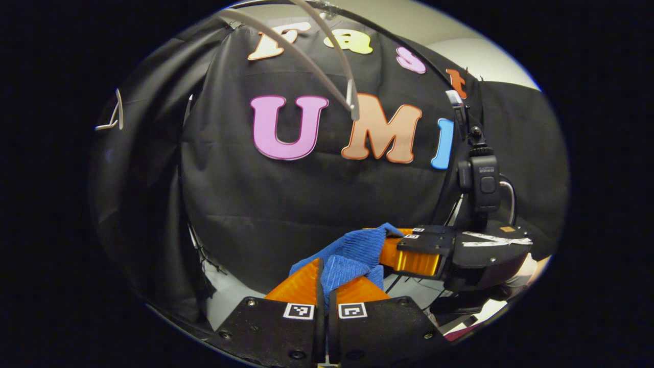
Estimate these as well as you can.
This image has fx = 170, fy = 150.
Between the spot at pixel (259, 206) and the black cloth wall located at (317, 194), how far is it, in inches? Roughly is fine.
9 inches

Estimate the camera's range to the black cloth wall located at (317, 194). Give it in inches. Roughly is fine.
24 inches

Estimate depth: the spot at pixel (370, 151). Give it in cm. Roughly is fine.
59 centimetres

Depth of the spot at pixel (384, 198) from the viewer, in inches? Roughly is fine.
26 inches

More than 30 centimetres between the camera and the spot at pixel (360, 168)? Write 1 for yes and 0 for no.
1

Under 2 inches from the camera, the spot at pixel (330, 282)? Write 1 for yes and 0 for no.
0

